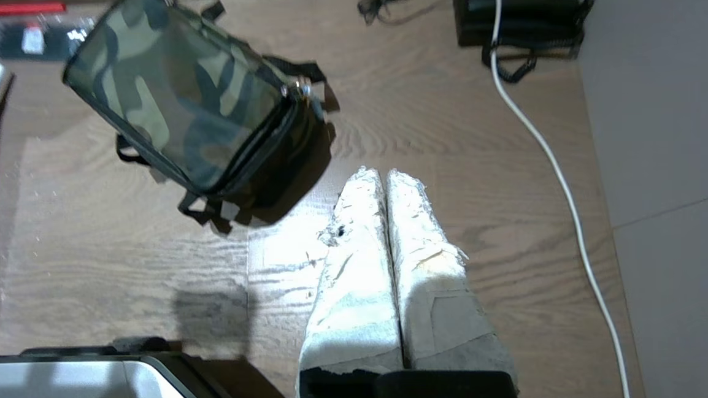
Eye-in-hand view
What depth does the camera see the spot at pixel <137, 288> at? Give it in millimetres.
650 millimetres or so.

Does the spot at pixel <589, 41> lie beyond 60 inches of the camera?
no

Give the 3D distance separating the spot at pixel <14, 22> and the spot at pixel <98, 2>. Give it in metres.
My estimate is 0.172 metres.

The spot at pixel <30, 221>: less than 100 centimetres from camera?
yes

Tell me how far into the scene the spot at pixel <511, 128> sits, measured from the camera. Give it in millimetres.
Looks like 700 millimetres.

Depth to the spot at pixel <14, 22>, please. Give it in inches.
About 31.2 inches from the camera.

